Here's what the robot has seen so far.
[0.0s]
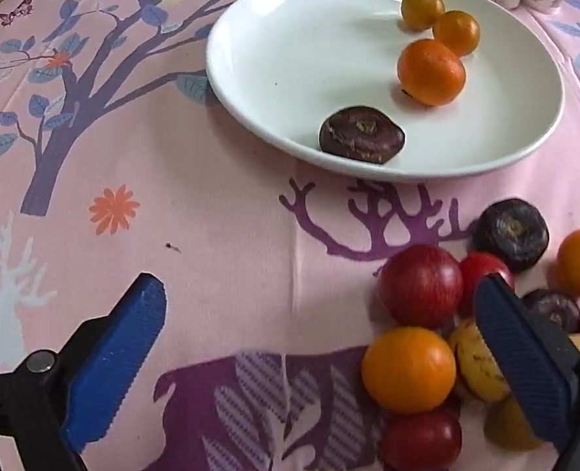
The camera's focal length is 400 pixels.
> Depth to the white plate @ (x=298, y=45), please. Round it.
approx. 29cm
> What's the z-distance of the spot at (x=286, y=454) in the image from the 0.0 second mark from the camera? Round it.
approx. 16cm
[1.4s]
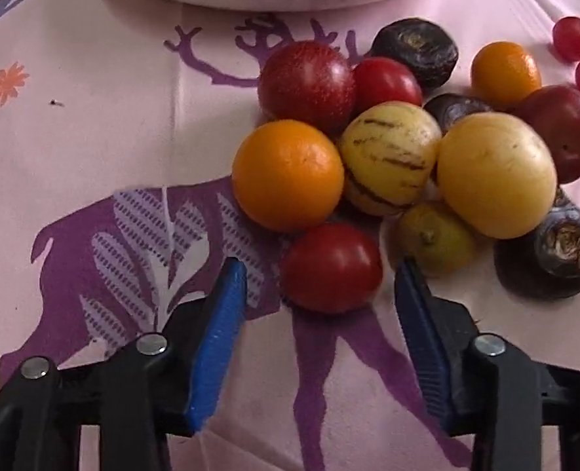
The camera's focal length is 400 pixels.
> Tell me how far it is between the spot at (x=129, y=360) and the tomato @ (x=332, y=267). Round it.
approx. 6cm
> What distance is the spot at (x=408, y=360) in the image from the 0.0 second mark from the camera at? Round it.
approx. 14cm
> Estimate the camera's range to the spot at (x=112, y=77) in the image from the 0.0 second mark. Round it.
approx. 29cm
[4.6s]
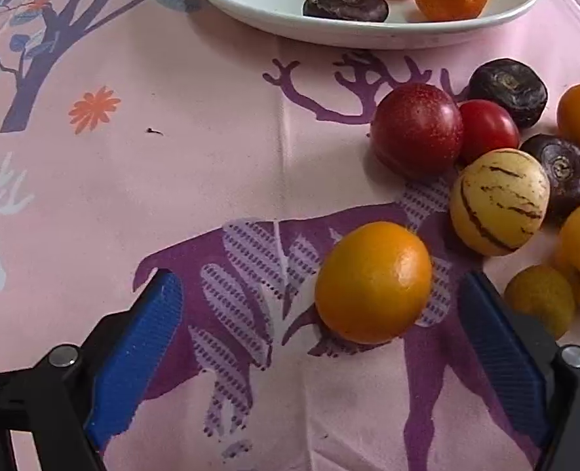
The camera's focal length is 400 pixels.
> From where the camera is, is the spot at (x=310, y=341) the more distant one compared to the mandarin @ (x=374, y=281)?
yes
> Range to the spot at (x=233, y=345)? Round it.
approx. 14cm
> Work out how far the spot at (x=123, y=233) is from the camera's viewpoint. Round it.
approx. 16cm
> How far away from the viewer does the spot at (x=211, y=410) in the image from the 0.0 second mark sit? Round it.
approx. 17cm
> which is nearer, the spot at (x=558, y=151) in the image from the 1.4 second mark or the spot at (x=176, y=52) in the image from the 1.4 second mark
the spot at (x=558, y=151) in the image from the 1.4 second mark
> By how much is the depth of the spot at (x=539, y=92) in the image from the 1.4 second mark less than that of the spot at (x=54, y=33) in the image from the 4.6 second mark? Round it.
11cm
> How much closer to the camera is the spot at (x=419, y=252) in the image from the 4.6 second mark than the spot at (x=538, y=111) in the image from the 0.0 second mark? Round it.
10cm
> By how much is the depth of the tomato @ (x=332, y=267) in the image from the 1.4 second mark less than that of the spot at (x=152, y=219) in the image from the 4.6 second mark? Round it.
5cm
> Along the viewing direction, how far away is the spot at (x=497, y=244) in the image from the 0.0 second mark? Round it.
approx. 18cm
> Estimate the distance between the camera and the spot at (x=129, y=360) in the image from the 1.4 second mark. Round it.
approx. 8cm
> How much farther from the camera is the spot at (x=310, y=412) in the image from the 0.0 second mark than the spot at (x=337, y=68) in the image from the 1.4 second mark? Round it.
3cm
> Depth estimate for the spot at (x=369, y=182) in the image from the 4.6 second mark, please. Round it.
approx. 17cm
